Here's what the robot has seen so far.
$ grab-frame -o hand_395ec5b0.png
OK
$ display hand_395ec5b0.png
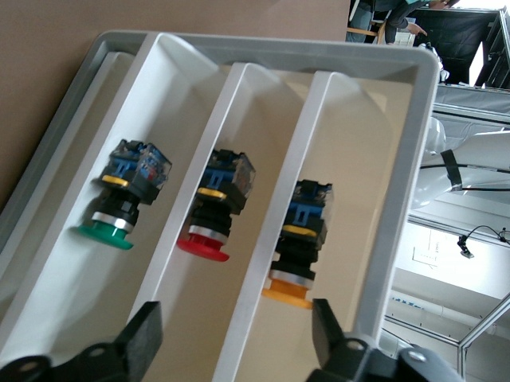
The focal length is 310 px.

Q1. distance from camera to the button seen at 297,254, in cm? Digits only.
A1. 19.0

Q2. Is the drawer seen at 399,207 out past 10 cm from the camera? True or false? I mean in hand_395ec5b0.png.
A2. True.

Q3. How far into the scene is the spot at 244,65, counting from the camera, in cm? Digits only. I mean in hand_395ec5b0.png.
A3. 22.9

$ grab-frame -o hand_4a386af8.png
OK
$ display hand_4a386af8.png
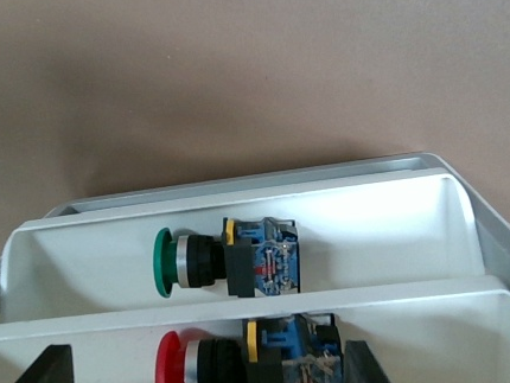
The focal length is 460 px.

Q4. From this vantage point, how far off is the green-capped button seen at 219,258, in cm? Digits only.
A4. 24.3

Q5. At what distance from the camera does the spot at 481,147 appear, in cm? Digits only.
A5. 32.2

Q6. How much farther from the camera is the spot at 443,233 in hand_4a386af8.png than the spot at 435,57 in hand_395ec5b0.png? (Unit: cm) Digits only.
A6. 6.3

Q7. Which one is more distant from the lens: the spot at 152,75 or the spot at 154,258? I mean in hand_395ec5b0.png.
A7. spot at 152,75

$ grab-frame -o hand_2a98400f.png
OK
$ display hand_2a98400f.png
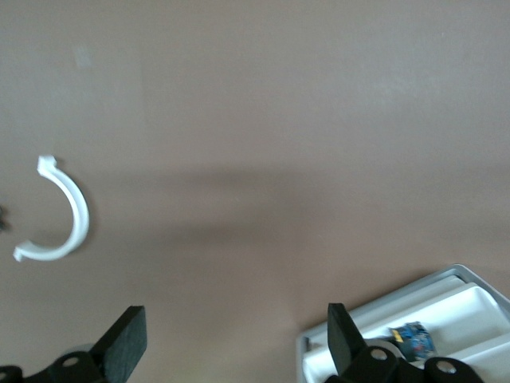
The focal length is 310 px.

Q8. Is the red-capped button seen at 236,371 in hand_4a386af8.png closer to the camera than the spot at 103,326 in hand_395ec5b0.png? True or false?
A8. True.

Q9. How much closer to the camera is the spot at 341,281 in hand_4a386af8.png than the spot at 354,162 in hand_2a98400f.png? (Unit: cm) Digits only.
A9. 19.1

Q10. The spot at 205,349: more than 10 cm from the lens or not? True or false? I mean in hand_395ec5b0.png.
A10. True.

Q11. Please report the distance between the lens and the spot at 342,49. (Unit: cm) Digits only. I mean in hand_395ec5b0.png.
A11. 20.3

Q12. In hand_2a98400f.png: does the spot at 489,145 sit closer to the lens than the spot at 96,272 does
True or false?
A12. True.

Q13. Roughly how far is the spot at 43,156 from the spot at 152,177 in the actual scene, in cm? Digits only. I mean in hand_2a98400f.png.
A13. 18.8

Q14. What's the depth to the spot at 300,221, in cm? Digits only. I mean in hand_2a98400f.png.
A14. 48.3

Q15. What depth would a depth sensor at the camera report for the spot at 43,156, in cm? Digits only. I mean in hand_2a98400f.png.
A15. 50.5

